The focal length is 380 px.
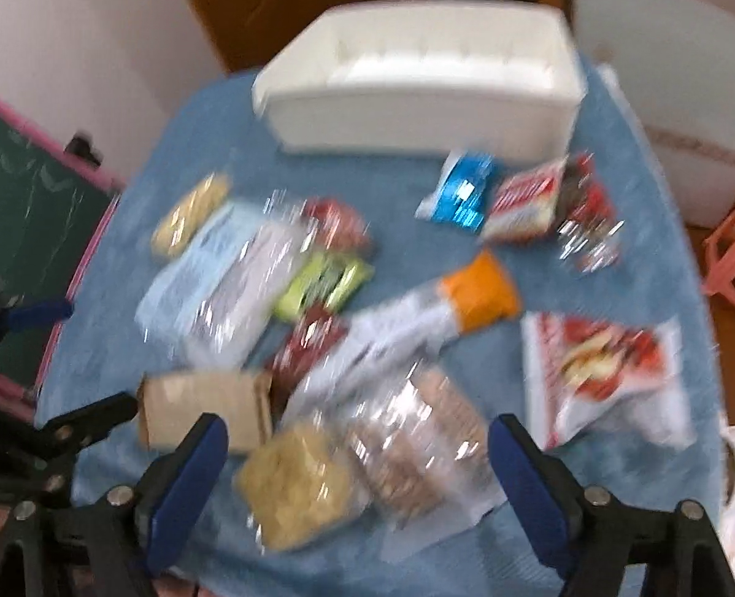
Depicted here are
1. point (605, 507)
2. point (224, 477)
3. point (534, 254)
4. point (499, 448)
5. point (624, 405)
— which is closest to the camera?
point (605, 507)

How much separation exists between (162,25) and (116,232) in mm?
1198

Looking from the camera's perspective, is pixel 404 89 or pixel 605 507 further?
pixel 404 89

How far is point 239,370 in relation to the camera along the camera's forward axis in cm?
24.5

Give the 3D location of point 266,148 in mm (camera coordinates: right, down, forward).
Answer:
(-116, -175, 401)

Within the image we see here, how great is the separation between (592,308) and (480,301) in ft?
0.286

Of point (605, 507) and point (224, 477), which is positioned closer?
point (605, 507)

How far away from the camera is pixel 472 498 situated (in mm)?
176

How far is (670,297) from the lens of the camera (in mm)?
220

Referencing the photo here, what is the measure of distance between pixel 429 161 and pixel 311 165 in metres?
0.119

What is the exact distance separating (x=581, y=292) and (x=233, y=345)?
0.845ft

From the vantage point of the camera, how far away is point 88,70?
2.466ft

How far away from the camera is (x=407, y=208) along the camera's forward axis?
30.8cm

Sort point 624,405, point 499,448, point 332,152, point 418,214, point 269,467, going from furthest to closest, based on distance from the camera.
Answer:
point 332,152 > point 418,214 > point 269,467 > point 624,405 > point 499,448

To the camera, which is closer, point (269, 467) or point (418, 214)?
point (269, 467)

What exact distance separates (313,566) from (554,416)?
6.72 inches

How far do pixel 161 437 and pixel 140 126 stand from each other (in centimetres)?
123.1

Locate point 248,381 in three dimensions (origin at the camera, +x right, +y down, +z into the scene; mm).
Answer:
(-80, 56, 238)

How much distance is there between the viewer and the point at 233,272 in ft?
0.929

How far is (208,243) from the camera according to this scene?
30.2 cm

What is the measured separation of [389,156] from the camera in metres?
0.346

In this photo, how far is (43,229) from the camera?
1.781 feet

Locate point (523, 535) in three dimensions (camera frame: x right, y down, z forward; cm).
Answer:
(9.4, 13.9, 17.7)
